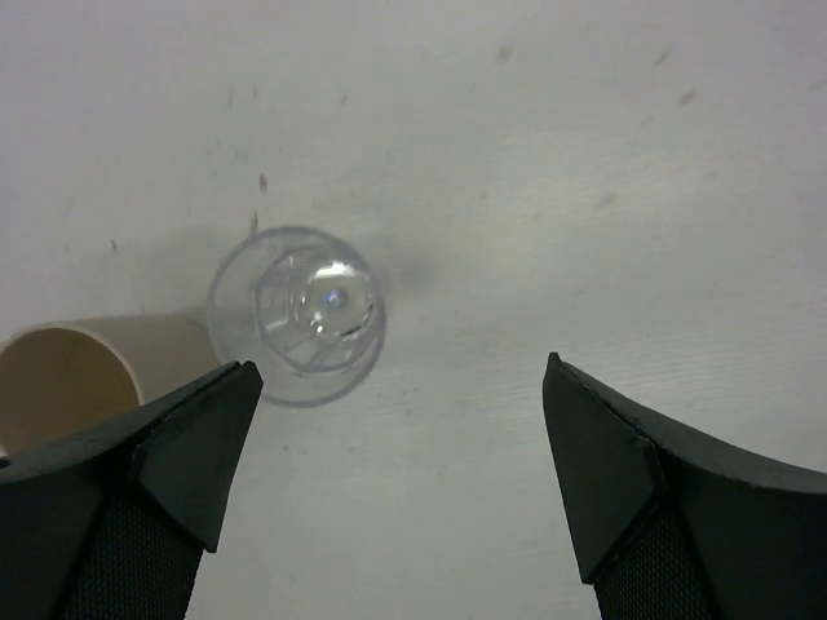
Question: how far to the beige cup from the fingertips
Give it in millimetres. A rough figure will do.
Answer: Approximately 196 mm

